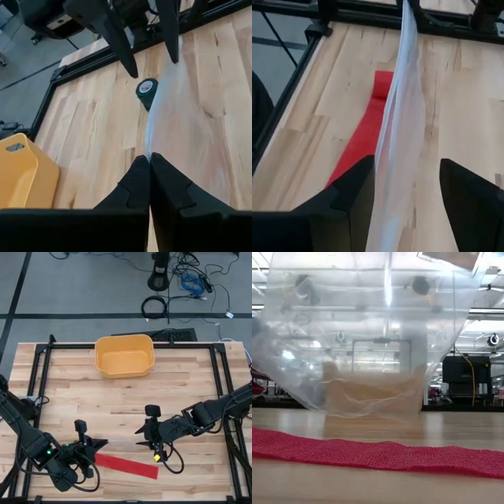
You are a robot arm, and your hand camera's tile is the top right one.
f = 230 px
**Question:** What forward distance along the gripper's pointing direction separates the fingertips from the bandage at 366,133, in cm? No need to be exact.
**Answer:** 25 cm.

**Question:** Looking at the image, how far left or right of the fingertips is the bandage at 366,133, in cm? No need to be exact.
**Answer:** Left 5 cm.

